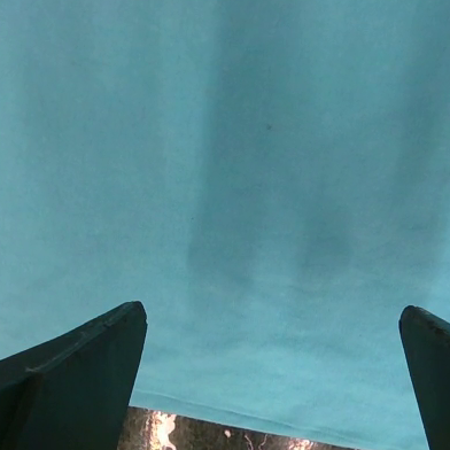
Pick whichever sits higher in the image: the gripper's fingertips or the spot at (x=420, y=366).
the gripper's fingertips

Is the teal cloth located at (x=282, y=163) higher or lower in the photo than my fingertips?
higher

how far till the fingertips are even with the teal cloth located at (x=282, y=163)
5.7 cm

